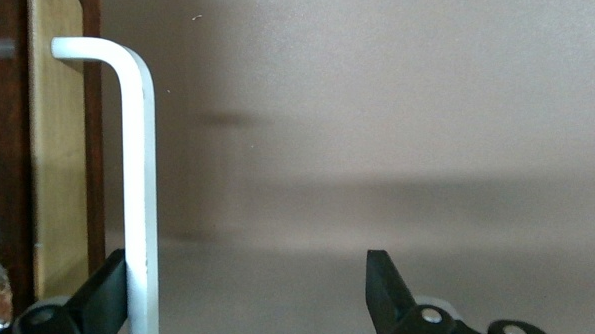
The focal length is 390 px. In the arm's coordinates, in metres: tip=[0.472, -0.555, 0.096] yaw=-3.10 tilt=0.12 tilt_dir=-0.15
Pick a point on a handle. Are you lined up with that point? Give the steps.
Handle: pixel (140, 168)
Where the gripper would land: (280, 192)
Error right in the picture: about -0.033 m
Error up in the picture: about 0.045 m
Picture right, in the arm's axes = (cos(yaw), sin(yaw)) = (cos(-3.10), sin(-3.10)) = (-0.999, -0.042)
Picture up, in the arm's axes = (-sin(yaw), cos(yaw)) = (0.042, -0.999)
Move = error right * picture right + error up * picture up = -0.033 * (-0.999, -0.042) + 0.045 * (0.042, -0.999) = (0.035, -0.044) m
New position = tip + move = (0.472, -0.555) + (0.035, -0.044) = (0.507, -0.599) m
Distance to move = sqrt(0.035^2 + (-0.044)^2) = 0.056 m
Lined up (within 0.02 m)? 0.056 >= 0.02, so no
